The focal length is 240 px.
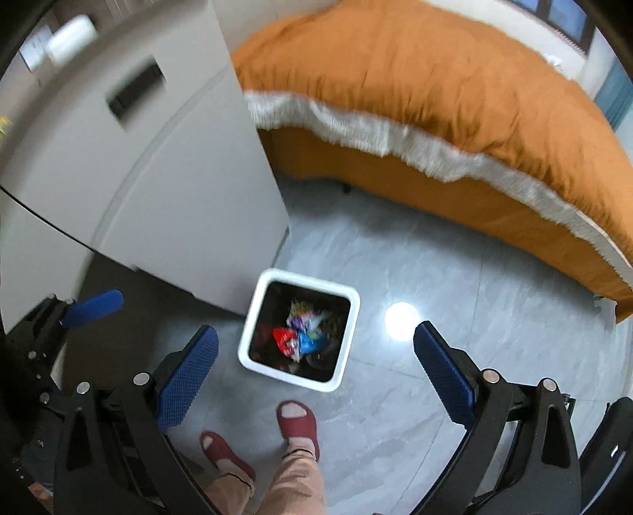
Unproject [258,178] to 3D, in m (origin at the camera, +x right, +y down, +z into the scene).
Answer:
(-0.122, -0.177, 0.491)

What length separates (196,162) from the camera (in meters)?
0.302

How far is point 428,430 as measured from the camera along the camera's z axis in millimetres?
581

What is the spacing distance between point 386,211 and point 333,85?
1.769 feet

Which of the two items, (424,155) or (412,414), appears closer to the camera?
(424,155)

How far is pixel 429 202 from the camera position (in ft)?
2.173

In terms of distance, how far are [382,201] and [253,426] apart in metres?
0.913

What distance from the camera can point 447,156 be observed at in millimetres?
427

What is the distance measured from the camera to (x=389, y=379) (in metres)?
0.661

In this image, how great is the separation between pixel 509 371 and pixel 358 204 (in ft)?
2.845

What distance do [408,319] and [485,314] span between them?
30.4cm

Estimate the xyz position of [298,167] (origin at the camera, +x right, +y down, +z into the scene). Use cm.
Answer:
(-5.3, -29.2, 72.5)

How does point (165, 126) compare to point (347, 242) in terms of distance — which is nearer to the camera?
point (165, 126)

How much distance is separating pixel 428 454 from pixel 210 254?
875 mm

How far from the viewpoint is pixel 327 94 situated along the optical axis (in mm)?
408

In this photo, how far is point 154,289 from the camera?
821 millimetres

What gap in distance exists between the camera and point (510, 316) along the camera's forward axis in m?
0.669

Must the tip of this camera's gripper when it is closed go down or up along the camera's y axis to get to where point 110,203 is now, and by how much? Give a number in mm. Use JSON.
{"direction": "up", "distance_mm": 98}

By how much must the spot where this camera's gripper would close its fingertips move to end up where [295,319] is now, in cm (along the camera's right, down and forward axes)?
(-5.3, 12.4, 52.0)

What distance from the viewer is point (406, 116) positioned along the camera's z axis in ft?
1.320

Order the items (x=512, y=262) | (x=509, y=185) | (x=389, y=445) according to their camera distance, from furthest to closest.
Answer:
(x=512, y=262)
(x=389, y=445)
(x=509, y=185)

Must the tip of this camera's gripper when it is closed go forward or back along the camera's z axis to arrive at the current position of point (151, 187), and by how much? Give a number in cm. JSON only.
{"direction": "forward", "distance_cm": 11.0}

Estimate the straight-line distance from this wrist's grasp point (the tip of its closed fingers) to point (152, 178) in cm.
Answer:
26.4

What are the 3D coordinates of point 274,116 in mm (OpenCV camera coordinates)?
(-92, -329, 480)

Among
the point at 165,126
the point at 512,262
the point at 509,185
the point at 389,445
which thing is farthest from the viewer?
the point at 512,262

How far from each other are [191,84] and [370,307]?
28.60 inches

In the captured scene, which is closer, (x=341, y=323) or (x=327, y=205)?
(x=341, y=323)
